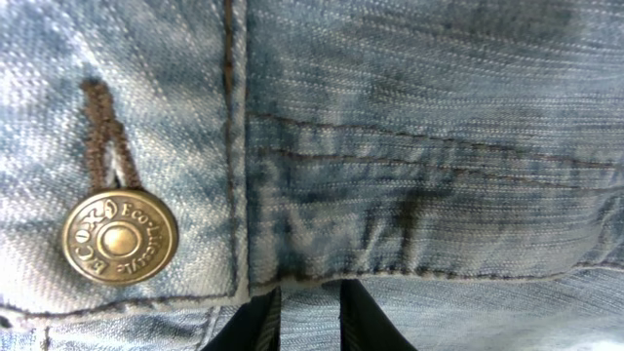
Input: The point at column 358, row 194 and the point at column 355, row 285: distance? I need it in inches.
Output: about 0.9 in
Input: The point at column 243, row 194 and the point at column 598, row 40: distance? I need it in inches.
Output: about 3.8 in
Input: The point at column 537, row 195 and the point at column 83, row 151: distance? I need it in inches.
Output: about 4.9 in
